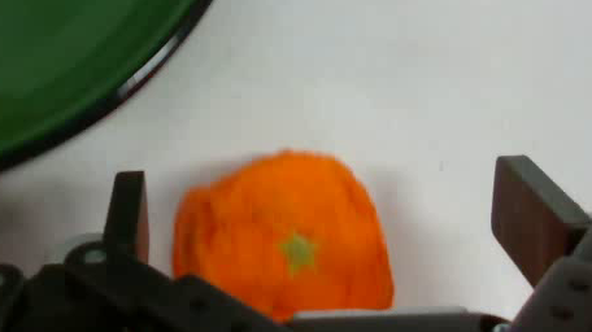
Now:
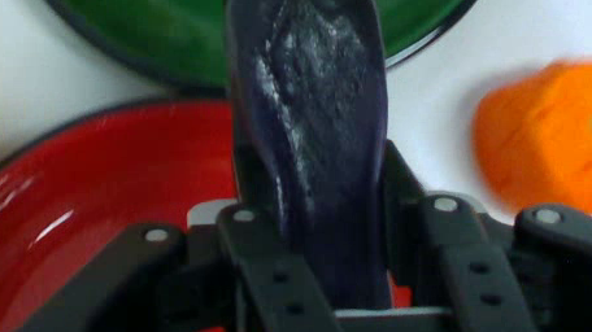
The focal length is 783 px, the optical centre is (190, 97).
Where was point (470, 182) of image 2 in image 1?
hidden
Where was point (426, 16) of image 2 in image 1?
[97, 83]
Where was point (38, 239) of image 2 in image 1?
out of view
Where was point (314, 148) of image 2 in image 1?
out of view
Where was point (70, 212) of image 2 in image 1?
out of view
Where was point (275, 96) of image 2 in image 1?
out of view
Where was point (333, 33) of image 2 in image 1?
out of view
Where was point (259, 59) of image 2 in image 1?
out of view
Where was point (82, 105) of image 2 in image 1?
out of view
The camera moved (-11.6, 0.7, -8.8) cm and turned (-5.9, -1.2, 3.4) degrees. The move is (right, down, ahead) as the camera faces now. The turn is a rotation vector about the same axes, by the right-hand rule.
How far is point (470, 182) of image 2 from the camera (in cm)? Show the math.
Match in image 1: hidden, so can't triangulate
Depth by eye ≈ 32.1 cm
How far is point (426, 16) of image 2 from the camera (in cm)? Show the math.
Match in image 1: (97, 83)
Lens distortion: small
With the camera's turn undone = (97, 83) rotated by (5.9, 1.2, -3.4) degrees = (110, 7)
Parallax in x = 110 − 426 = -316 px
Pixels from centre = 110 − 190 = -80 px
Depth = (focal length × move right − pixels from centre × move ahead) ÷ parallax = (783 × (-11.6) − (-80) × (-8.8)) ÷ (-316) = (-9082.8 − 704) ÷ (-316) = -9786.8 ÷ (-316) = 31.0 cm
